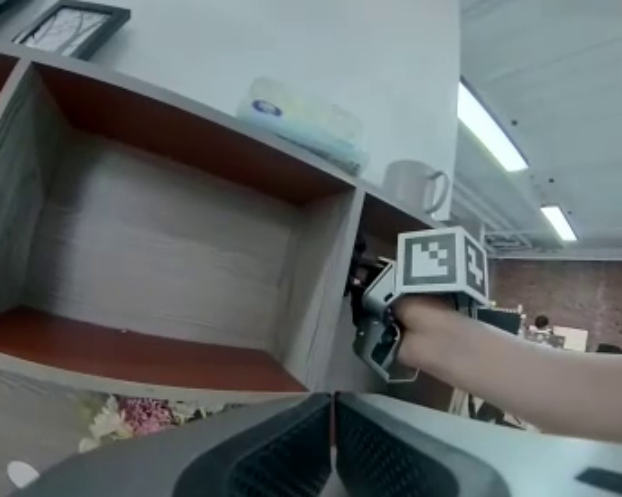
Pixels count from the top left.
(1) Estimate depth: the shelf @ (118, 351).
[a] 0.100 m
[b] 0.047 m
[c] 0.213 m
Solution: [c]
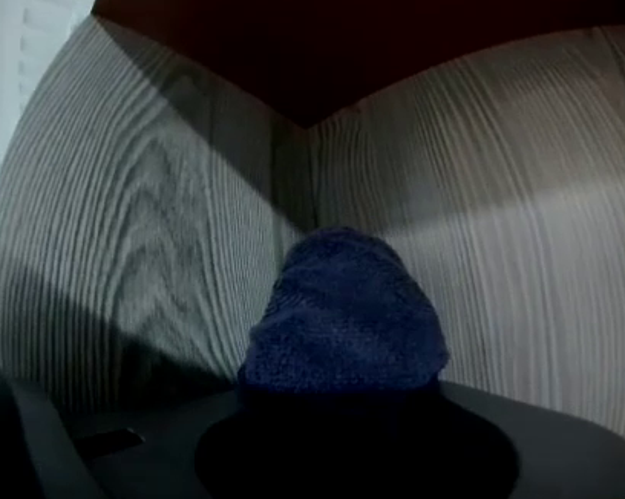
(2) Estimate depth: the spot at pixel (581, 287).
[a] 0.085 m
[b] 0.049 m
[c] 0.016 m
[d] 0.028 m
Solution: [b]
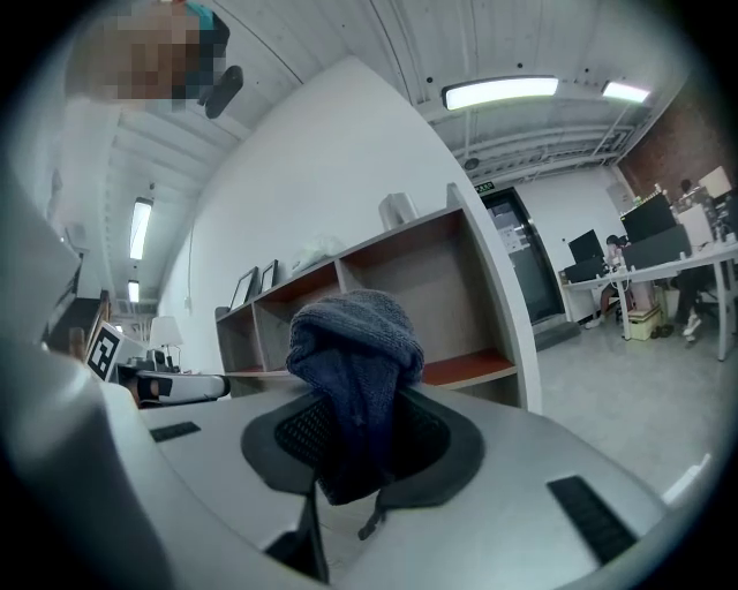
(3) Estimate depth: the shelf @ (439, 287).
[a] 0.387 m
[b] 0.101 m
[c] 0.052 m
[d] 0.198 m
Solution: [a]
